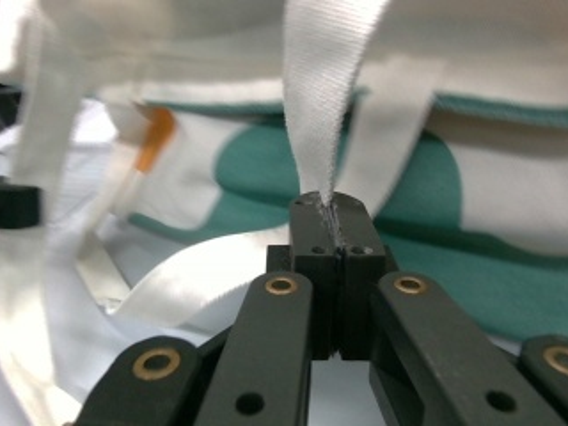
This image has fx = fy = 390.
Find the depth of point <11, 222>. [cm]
Looks like 20.3 cm.

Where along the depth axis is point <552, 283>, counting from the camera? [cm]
It's roughly 16.8 cm from the lens.

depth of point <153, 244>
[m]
Close to 0.300 m.

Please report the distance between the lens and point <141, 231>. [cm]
The depth is 31.5 cm.

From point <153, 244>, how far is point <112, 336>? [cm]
~8.2 cm

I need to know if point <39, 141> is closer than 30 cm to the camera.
Yes

